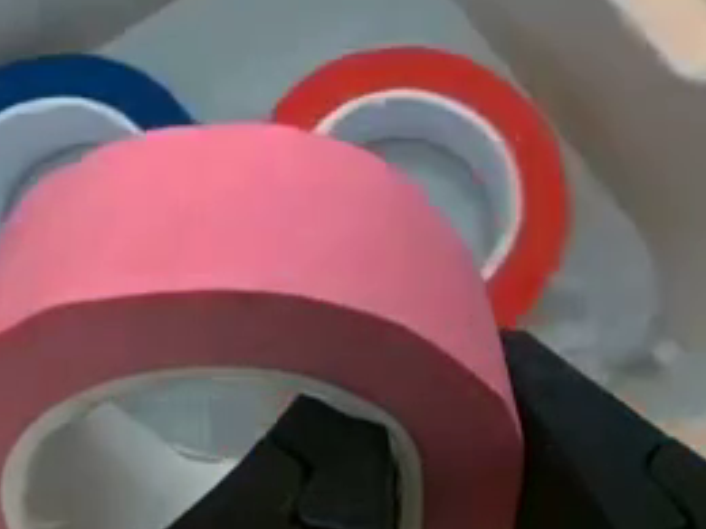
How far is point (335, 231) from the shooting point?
0.079 m

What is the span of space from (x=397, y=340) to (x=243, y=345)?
13 mm

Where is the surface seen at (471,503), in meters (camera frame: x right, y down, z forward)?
(0.011, 0.022, 0.085)

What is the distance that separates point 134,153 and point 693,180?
0.344 feet

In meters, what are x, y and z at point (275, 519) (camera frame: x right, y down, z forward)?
(-0.006, 0.018, 0.064)

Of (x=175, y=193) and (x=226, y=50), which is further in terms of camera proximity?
(x=226, y=50)

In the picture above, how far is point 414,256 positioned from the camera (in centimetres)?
8.2

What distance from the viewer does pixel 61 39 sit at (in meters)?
0.188

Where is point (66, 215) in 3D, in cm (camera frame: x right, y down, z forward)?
(-2.7, -0.5, 8.1)

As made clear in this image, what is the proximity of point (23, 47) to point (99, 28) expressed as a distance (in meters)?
0.017

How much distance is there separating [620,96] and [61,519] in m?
0.118

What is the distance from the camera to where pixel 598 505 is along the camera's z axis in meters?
0.067

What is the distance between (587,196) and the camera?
0.183 m

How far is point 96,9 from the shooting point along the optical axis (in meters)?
0.187

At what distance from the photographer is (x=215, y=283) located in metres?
0.070

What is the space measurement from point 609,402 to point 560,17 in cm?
9.9

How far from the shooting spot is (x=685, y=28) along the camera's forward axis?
0.197 m

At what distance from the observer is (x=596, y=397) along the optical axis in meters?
0.086
